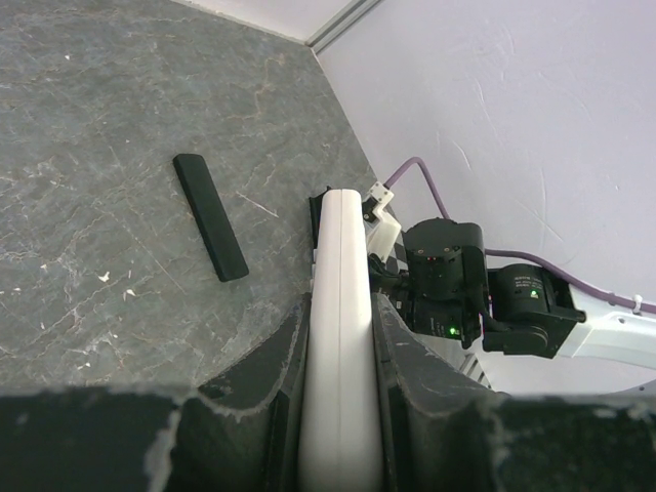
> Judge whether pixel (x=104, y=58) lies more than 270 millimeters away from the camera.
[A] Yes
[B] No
[A] Yes
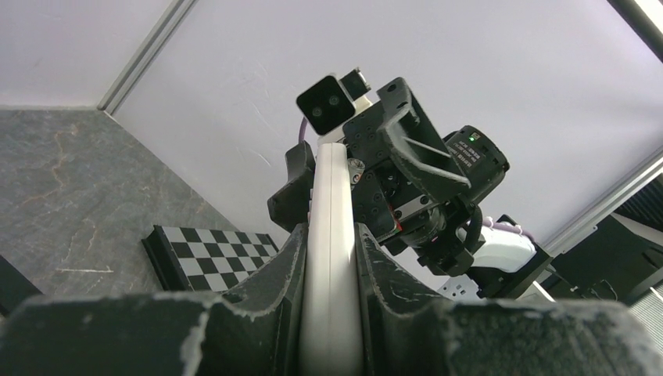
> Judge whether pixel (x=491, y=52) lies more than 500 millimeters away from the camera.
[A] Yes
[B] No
[A] Yes
